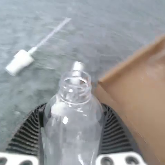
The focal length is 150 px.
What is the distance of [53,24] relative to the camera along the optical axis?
0.952 feet

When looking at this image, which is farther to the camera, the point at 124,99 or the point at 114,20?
the point at 114,20

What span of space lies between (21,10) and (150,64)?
0.262 metres

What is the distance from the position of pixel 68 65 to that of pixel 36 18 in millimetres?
113

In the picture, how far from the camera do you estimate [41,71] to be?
0.259m

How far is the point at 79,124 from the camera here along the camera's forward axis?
11.2cm

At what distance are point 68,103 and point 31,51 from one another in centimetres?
18.4

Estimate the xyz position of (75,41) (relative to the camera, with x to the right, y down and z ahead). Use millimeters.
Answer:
(-13, -76, 283)

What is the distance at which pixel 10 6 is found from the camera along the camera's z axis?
0.962ft

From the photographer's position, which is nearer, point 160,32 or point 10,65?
point 10,65

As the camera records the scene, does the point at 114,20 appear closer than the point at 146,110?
No

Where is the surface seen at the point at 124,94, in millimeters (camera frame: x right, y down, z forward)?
(69, 20, 257)

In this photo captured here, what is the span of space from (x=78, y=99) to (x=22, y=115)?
15.1 centimetres

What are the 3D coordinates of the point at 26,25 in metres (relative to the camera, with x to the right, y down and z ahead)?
(-0.103, -0.104, 0.283)

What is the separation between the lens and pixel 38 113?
11.2 cm

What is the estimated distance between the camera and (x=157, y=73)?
28.3 cm

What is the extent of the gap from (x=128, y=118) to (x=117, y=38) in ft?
0.491

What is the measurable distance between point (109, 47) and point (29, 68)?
0.481 ft

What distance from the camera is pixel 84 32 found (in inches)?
11.46

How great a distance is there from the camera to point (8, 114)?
23.3cm

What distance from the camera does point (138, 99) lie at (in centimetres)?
26.3
